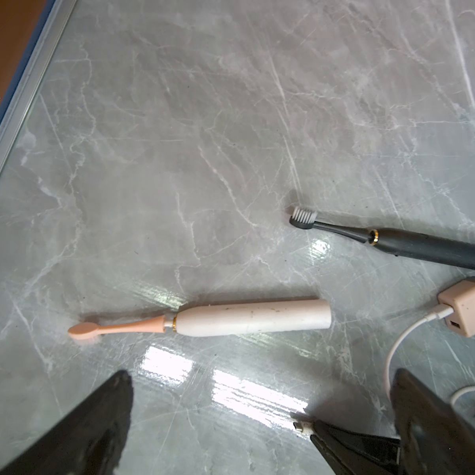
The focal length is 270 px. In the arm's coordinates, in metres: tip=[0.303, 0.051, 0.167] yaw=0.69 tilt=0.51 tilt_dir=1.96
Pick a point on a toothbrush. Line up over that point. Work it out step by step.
Toothbrush: at (394, 241)
Spot straight below the gripper: (237, 294)
Offset right in the image ≈ 0.146 m
Offset up in the image ≈ 0.044 m
Image right, in the arm's axes = (cos(yaw), sin(yaw)) = (cos(0.69), sin(0.69)) = (0.771, 0.637)
Image up, in the arm's axes = (-sin(yaw), cos(yaw)) = (-0.637, 0.771)
Move = offset right × image right + offset up × image up = 0.146 × (0.771, 0.637) + 0.044 × (-0.637, 0.771) = (0.085, 0.127) m
Goal = tip + move = (0.303, 0.051) + (0.085, 0.127) = (0.388, 0.178) m
Distance to move = √(0.085² + 0.127²) = 0.153 m
Lined up already (within 0.02 m)? 0.153 ≥ 0.02, so no
